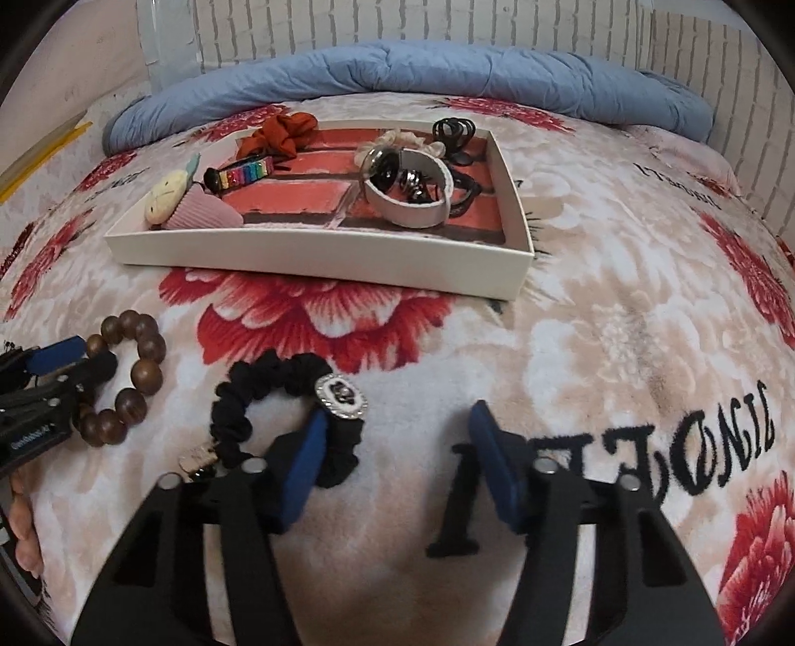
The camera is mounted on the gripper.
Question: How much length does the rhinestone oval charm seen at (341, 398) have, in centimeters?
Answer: 2.3cm

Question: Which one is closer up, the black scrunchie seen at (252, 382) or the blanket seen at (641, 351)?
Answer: the black scrunchie

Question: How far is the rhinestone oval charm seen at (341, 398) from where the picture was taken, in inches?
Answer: 4.6in

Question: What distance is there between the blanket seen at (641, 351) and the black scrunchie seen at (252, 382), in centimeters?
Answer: 20.4cm

